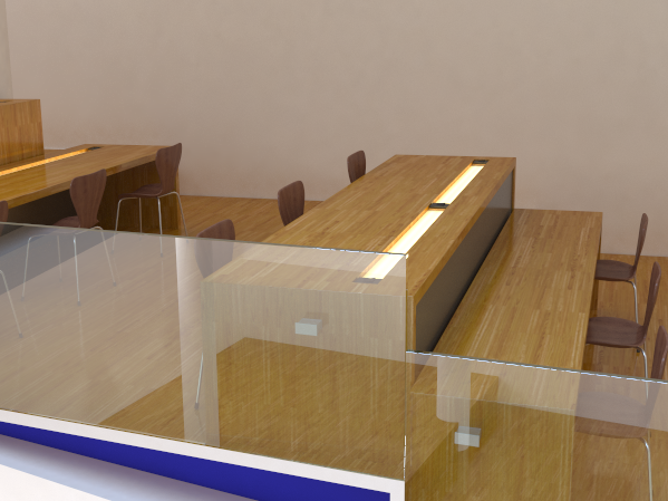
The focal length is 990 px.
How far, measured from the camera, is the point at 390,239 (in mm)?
4091

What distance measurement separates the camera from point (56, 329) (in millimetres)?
3690

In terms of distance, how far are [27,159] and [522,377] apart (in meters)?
4.44

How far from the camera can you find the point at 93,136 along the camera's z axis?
8613mm

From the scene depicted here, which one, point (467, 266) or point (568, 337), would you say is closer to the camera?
point (568, 337)

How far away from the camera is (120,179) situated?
718 cm

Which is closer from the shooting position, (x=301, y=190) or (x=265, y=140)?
(x=301, y=190)

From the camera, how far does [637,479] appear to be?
3.04 metres

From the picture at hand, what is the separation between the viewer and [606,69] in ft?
24.1

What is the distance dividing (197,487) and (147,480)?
8.0 inches

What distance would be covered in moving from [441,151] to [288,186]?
10.4 ft

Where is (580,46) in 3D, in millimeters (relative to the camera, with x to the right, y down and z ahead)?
(1779, -1481, 7355)

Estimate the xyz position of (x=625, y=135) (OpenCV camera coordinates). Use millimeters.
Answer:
(2111, -838, 7418)

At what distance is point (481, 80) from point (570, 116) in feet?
2.32

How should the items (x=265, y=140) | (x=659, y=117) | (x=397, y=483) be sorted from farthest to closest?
(x=265, y=140), (x=659, y=117), (x=397, y=483)

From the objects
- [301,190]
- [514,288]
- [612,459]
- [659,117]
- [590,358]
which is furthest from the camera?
[659,117]

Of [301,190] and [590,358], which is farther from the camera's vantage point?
[590,358]

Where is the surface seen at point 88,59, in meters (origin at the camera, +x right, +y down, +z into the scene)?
(-2.13, -1.66, 8.45)

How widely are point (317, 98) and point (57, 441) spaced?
453cm

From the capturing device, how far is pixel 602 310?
623 centimetres

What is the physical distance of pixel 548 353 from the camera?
3674 millimetres

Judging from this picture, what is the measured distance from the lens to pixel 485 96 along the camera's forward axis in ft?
25.0

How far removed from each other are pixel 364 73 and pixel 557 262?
3.34 m
